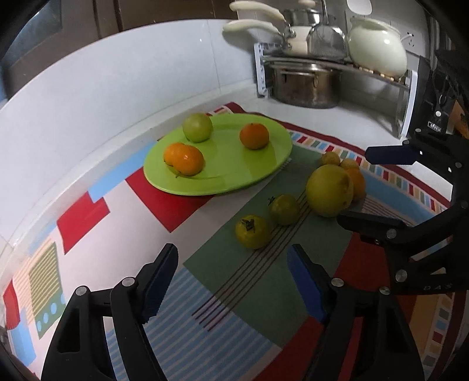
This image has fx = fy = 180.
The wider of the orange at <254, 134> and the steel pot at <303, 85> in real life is the steel pot.
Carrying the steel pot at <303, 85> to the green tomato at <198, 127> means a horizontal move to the left in the frame.
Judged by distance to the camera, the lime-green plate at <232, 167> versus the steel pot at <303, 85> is closer.
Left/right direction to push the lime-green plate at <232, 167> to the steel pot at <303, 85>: right.
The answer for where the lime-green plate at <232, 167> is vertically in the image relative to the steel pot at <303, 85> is down.
